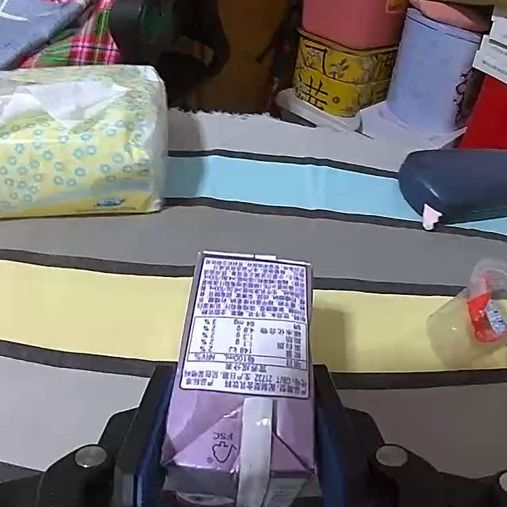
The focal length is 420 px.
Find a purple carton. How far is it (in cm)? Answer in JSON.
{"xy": [239, 425], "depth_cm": 8.1}
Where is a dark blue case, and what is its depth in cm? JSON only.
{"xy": [466, 185], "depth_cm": 23.1}
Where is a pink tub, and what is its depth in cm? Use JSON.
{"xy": [356, 3], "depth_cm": 70.6}
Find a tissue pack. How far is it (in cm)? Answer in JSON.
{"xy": [68, 138], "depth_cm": 17.4}
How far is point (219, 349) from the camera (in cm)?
9.5
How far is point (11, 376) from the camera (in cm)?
14.0
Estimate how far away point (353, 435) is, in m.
0.082
